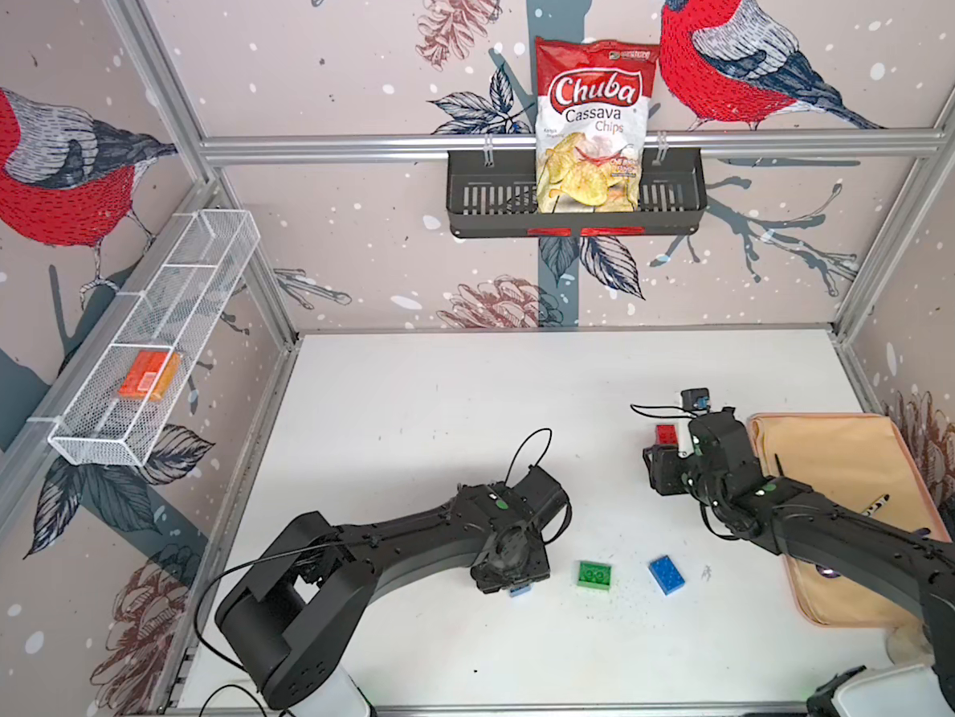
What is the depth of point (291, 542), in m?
0.48
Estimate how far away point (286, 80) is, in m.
0.90
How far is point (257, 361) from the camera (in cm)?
118.2
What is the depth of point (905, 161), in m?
1.02
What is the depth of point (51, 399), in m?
0.66
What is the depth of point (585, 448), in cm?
106.5
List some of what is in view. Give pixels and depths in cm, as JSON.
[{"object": "blue square lego brick", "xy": [667, 575], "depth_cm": 87.7}, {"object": "white wire shelf", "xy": [112, 409], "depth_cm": 71.6}, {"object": "orange red block", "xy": [148, 375], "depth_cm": 72.3}, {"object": "black wire basket", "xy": [491, 193], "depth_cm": 96.3}, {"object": "green lego brick", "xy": [594, 575], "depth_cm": 89.4}, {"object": "Chuba cassava chips bag", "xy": [593, 97], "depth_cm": 86.4}]
